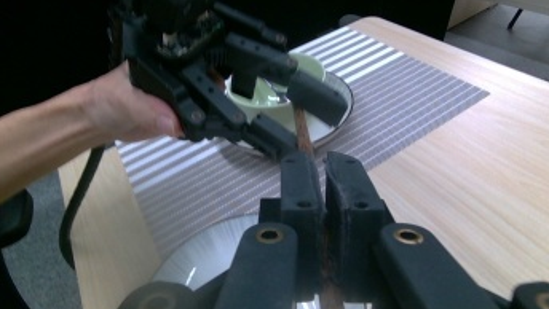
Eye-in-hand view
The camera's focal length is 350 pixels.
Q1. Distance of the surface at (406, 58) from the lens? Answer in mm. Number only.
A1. 540

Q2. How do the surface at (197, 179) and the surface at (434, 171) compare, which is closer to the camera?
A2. surface at (434, 171)

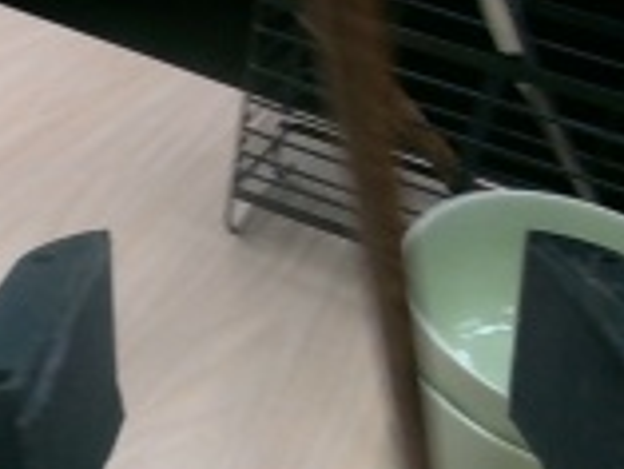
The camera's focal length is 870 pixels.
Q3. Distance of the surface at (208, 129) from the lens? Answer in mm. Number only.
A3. 512

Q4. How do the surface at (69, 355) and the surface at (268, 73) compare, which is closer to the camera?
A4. surface at (69, 355)

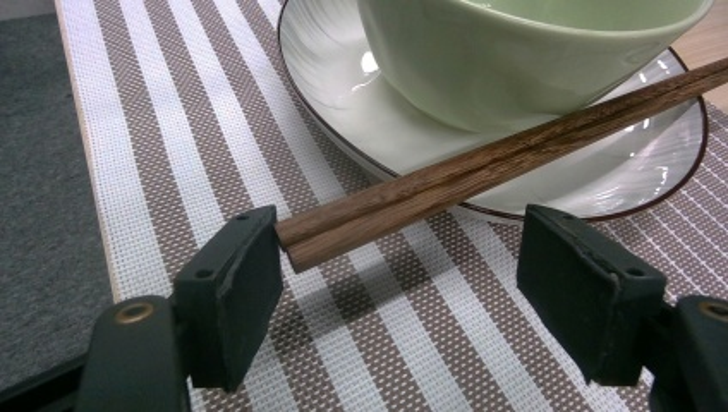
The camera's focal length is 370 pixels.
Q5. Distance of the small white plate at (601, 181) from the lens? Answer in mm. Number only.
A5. 148

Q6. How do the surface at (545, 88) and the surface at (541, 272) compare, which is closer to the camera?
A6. surface at (541, 272)

